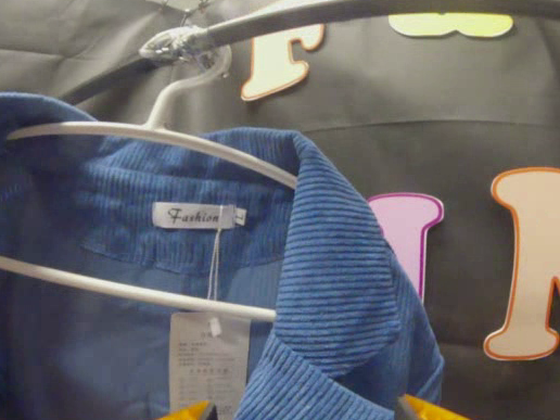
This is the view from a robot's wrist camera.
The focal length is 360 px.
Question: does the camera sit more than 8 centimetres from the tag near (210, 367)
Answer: yes

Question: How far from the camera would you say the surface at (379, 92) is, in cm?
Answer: Close to 58.0 centimetres.

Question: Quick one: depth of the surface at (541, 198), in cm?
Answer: Somewhere near 37.8 centimetres.

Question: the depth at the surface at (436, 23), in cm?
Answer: Depth: 56.2 centimetres.

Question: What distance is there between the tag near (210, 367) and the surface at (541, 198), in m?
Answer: Just about 0.462 metres.

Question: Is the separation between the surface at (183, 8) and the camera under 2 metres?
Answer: yes

